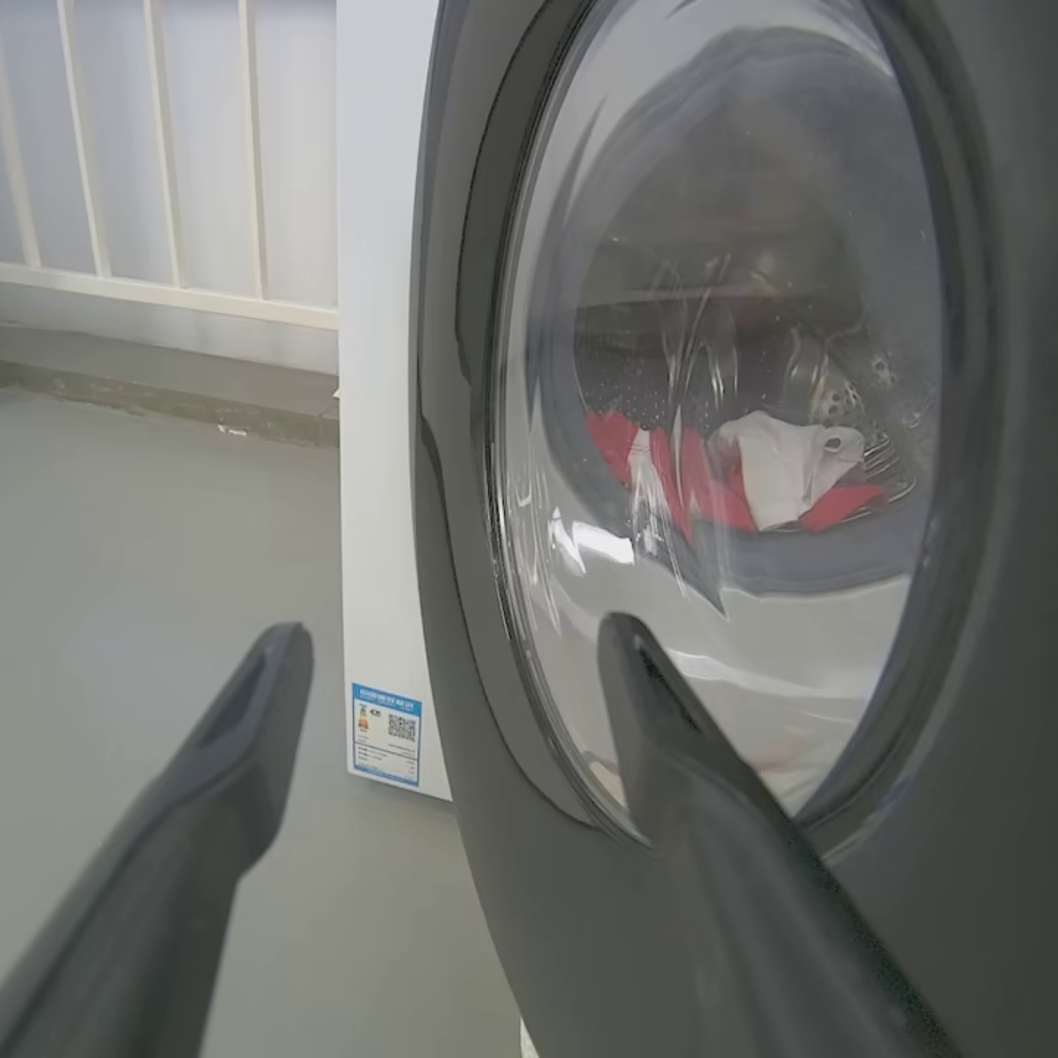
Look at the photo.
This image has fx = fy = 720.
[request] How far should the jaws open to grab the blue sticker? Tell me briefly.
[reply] Roughly 6.6 cm.
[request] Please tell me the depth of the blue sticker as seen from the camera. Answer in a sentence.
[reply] It's 62.0 cm away.
